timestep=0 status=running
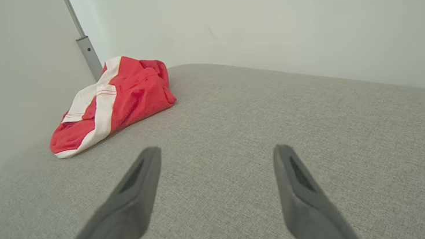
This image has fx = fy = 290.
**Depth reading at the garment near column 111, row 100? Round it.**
Roughly 45 centimetres

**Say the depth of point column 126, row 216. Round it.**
Roughly 8 centimetres

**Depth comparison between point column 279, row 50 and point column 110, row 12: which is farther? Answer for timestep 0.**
Point column 110, row 12

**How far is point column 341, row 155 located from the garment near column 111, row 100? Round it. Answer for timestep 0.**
Roughly 34 centimetres

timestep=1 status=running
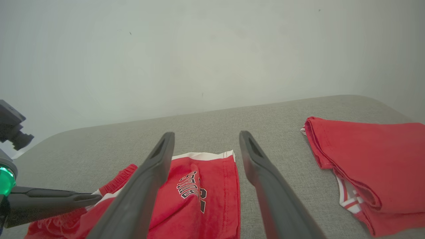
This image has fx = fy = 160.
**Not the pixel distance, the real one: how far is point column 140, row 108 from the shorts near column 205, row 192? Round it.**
Roughly 54 centimetres

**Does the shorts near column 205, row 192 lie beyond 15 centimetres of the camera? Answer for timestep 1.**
Yes

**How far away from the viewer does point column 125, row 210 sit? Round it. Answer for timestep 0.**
Roughly 8 centimetres

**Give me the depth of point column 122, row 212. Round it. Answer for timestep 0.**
Roughly 8 centimetres

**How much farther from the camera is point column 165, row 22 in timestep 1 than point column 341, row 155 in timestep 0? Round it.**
23 centimetres

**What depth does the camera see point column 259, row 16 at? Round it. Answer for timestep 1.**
Roughly 45 centimetres

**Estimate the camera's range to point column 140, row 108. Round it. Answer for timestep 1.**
Roughly 65 centimetres

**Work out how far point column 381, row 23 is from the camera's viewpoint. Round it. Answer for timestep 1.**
Roughly 42 centimetres

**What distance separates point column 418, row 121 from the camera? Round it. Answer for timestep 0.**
Roughly 26 centimetres

